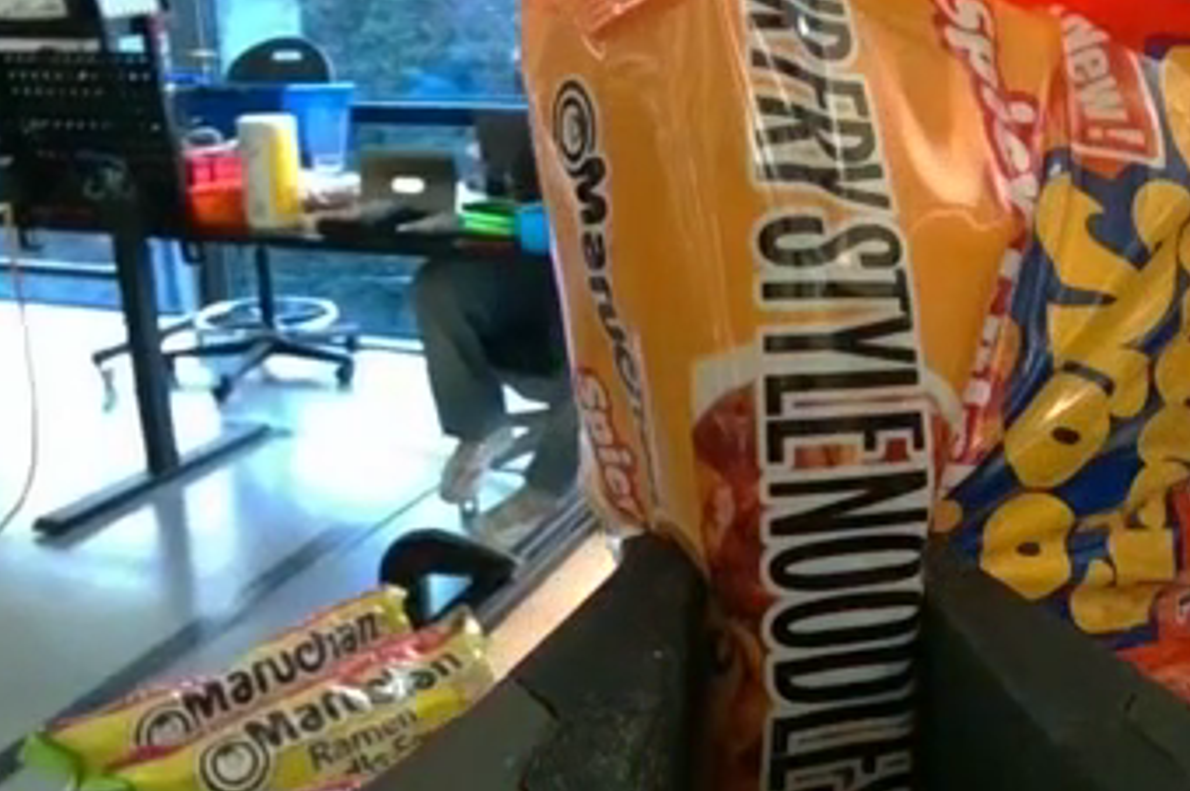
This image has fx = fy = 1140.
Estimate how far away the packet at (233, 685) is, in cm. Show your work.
Physical size ≈ 12.8 cm
Endpoints: (38, 768), (402, 614)
Apparent size = √((402 - 38)² + (768 - 614)²) = 395 px
Distance from the camera = focal length × physical size / apparent size = 1140 × 12.8 / 395 = 36.9 cm
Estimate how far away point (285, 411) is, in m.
3.592
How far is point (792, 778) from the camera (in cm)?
8.9
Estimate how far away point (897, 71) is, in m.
0.093
